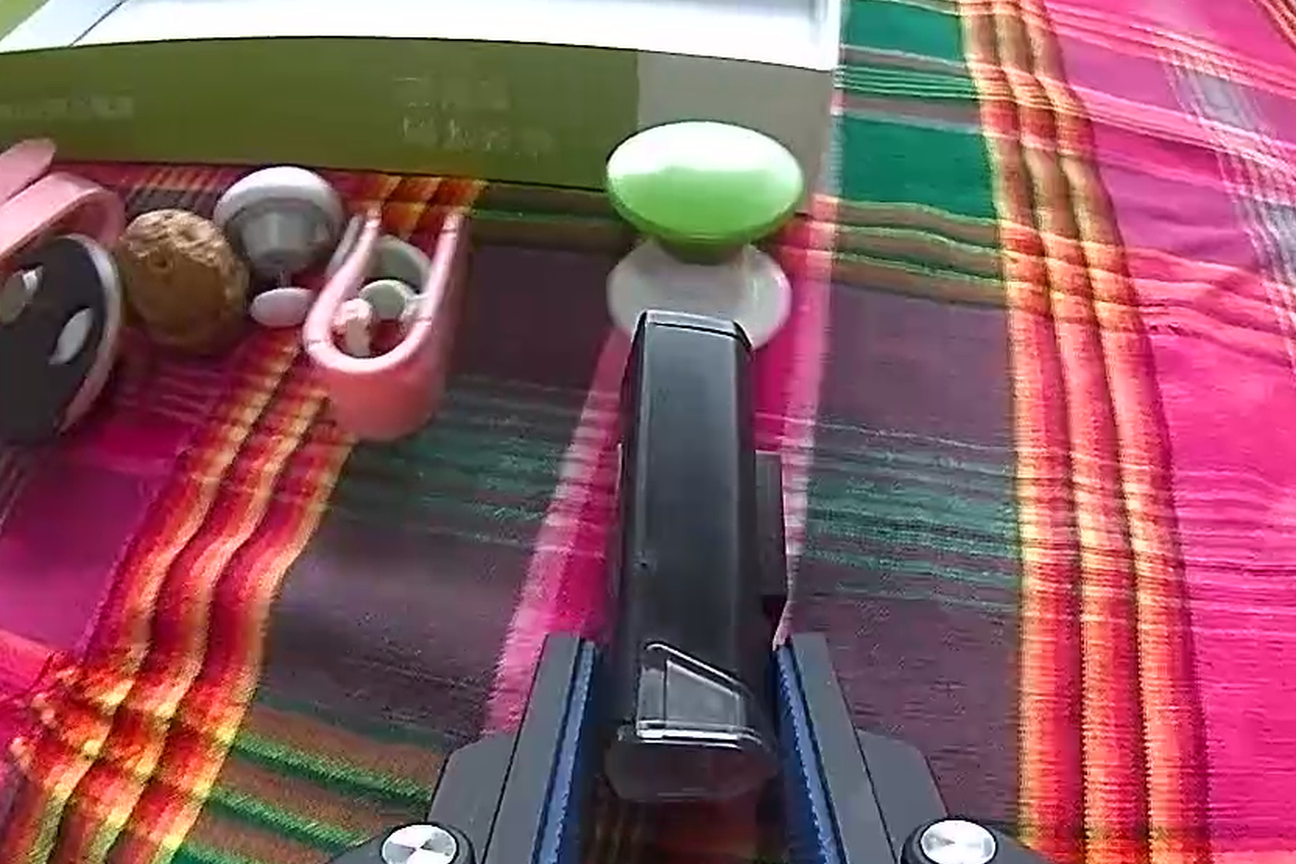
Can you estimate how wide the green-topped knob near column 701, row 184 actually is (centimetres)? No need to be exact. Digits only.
3

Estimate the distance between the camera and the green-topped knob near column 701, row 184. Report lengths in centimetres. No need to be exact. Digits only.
16

